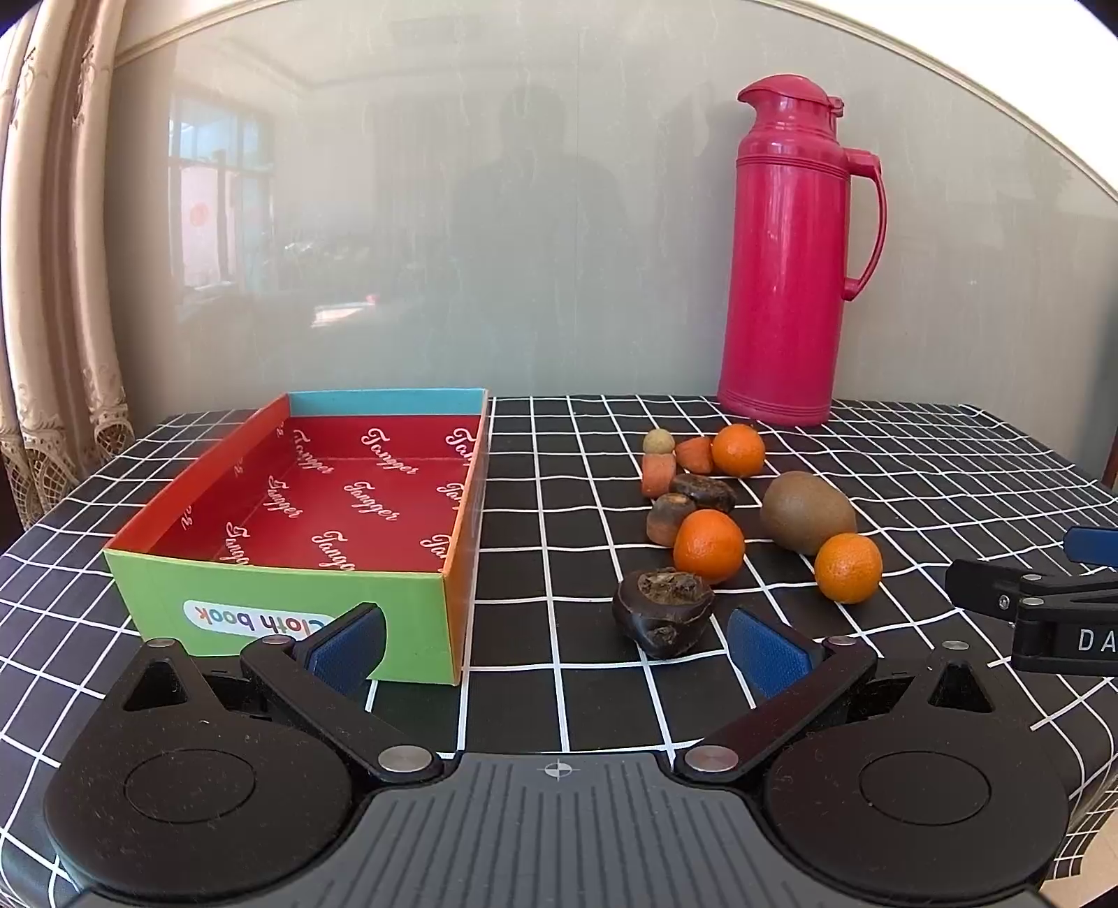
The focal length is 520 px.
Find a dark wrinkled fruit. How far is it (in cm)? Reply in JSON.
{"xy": [662, 610], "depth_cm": 21.9}
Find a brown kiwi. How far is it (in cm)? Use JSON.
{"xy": [805, 508], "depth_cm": 28.0}
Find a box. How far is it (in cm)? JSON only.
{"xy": [332, 502], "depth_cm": 34.0}
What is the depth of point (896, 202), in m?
0.53
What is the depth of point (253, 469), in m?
0.33
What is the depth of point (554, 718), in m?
0.19
